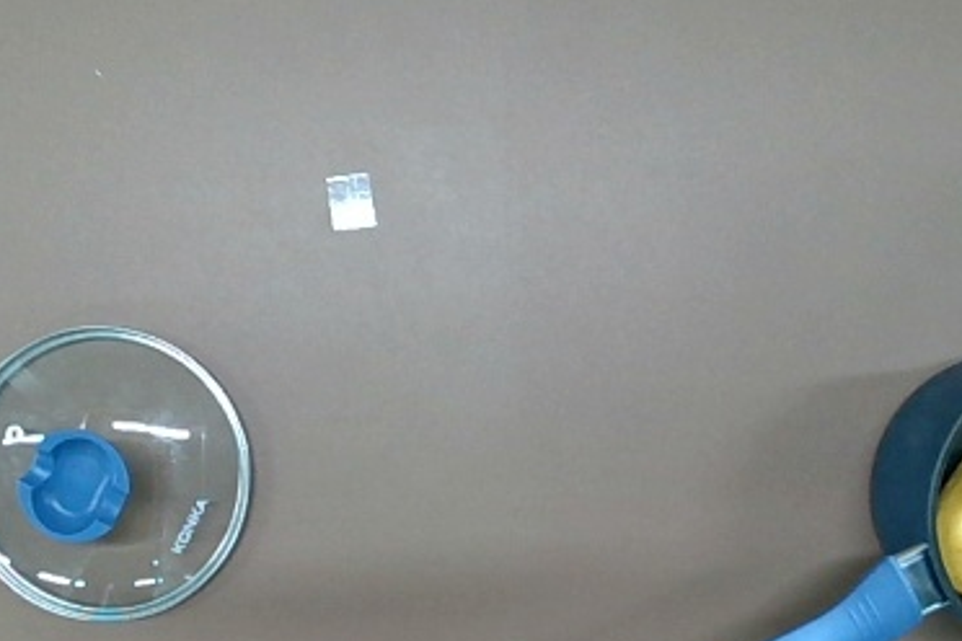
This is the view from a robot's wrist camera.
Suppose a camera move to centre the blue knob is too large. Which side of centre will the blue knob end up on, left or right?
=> right
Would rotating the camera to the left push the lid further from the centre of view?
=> no
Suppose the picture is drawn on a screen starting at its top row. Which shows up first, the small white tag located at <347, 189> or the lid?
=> the small white tag
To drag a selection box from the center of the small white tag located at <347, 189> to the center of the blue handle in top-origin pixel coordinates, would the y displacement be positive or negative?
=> positive
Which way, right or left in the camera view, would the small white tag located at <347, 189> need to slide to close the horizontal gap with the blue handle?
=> right
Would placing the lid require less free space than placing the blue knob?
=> no
